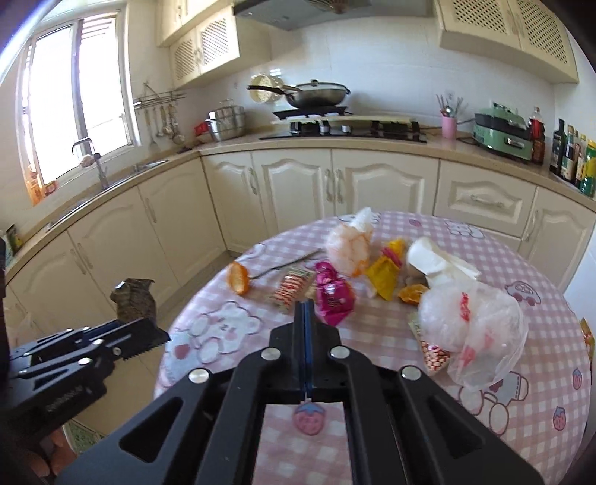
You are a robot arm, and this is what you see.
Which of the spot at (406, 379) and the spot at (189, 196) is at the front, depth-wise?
spot at (406, 379)
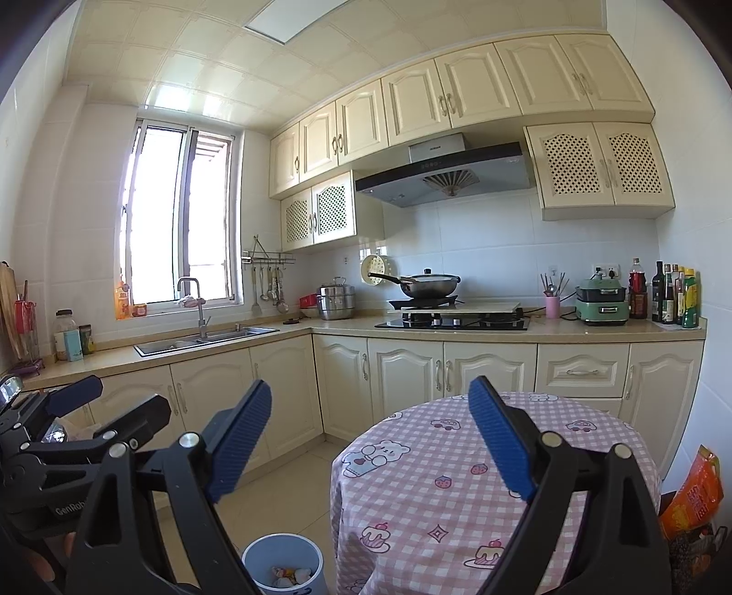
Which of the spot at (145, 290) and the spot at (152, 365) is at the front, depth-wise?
spot at (152, 365)
